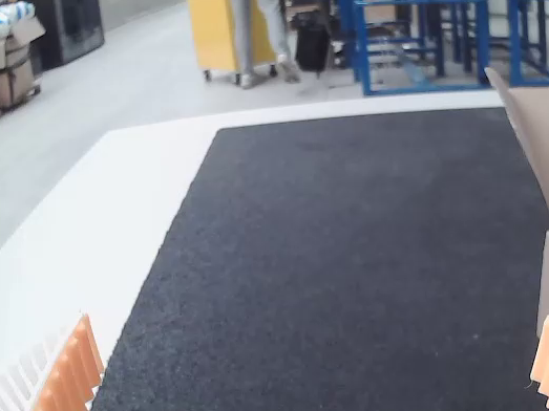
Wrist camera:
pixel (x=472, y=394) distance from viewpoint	13.8 in
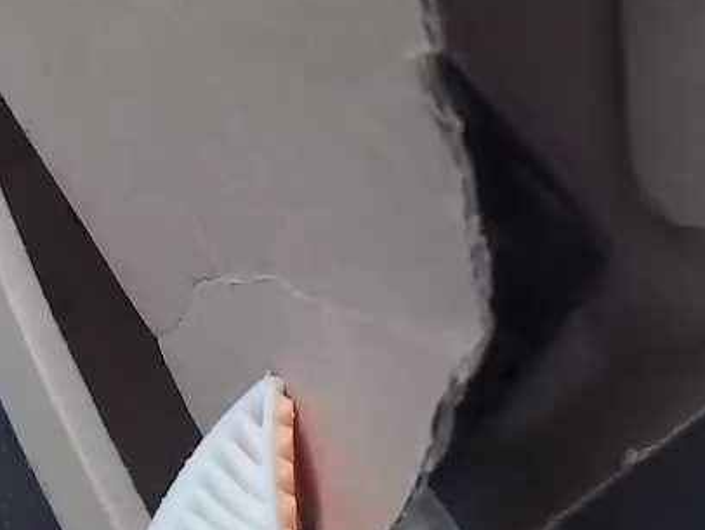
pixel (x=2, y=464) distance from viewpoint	8.4 in
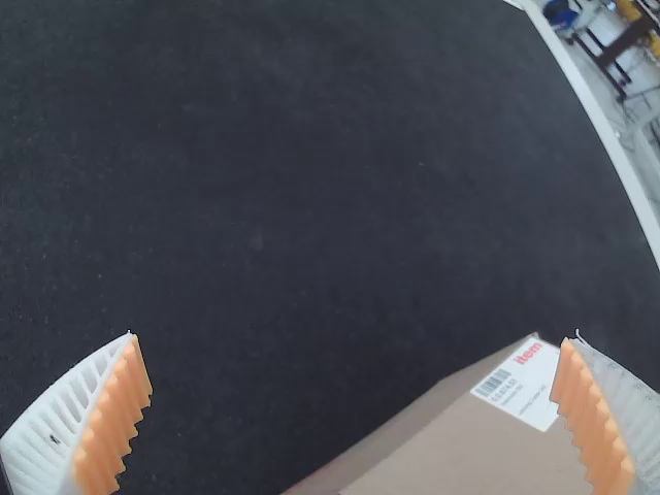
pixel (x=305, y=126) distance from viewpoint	17.1 in
